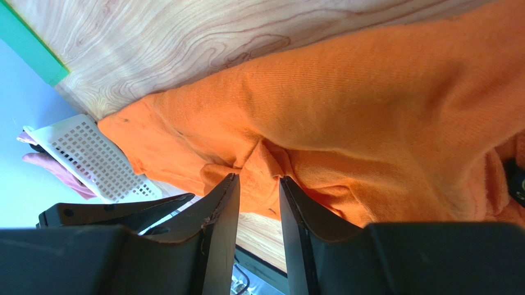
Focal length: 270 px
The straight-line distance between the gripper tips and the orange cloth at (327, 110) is 7.0 centimeters.
